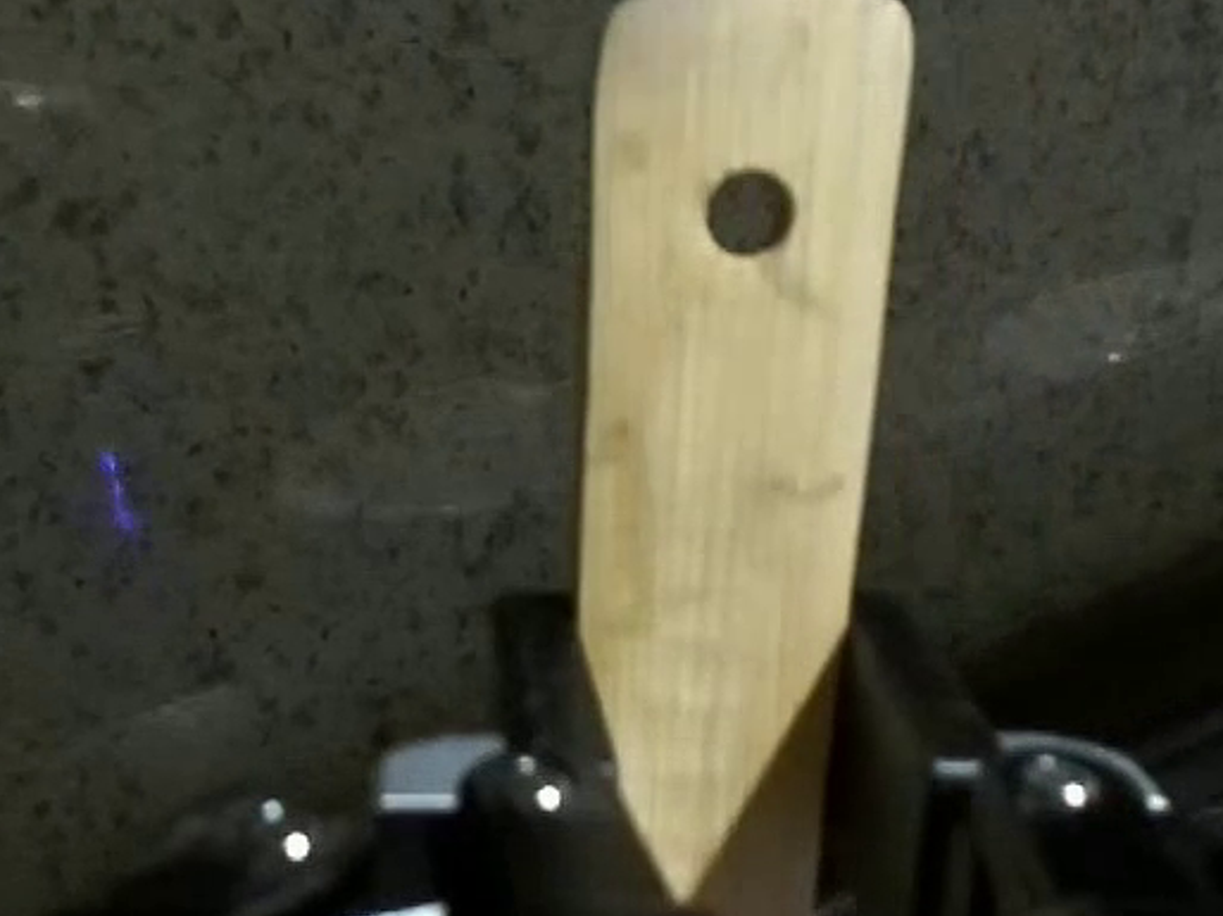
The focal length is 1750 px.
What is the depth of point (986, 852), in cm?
12.1
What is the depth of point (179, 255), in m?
0.383
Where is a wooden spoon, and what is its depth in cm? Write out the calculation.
Pixel: (743, 417)
Edges: (581, 481), (862, 513)
Size in the image = sqrt((862 - 581)**2 + (513 - 481)**2) = 283 px
True size ~ 2.5 cm
Depth = focal length * true size / size in the image = 1750 * 2.5 / 283 = 15.5 cm
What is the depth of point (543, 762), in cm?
13.0
